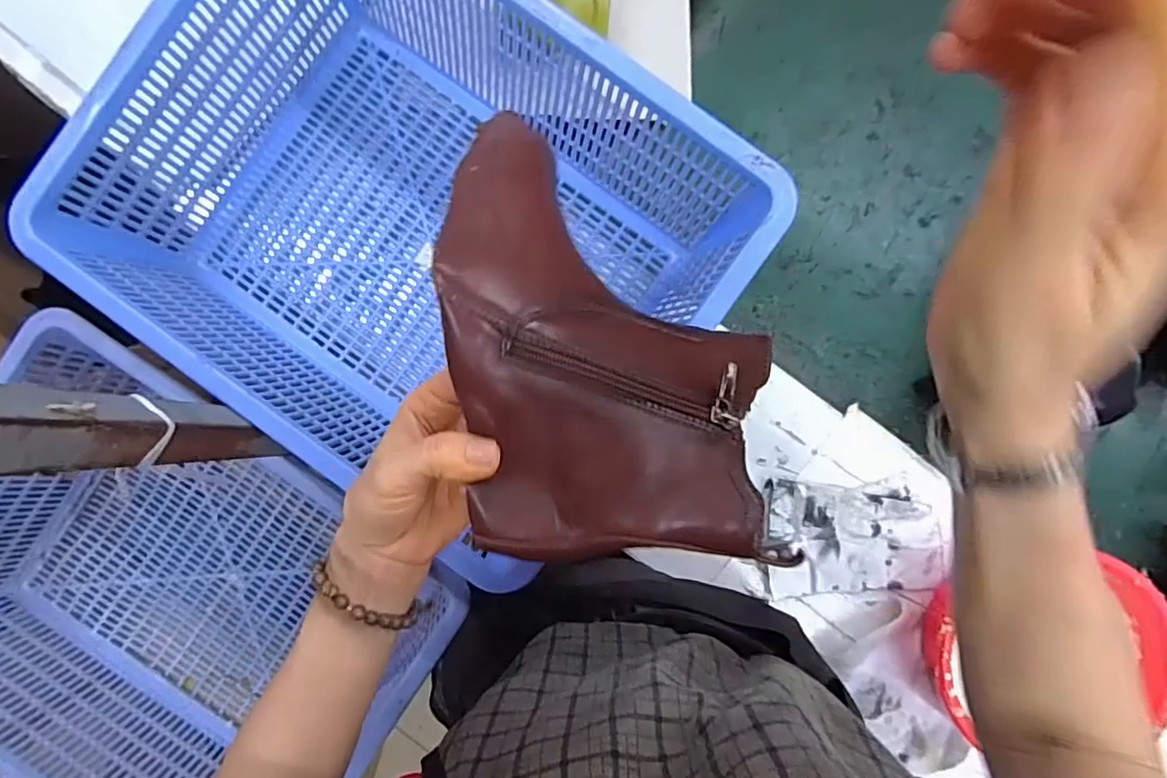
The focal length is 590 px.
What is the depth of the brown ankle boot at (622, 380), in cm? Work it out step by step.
Edge pixels: (514, 112), (579, 560)
Real size ~ 23.1 cm
Apparent size = sqrt((579 - 514)**2 + (560 - 112)**2) = 453 px
Depth = focal length * real size / apparent size = 590 * 23.1 / 453 = 30.1 cm
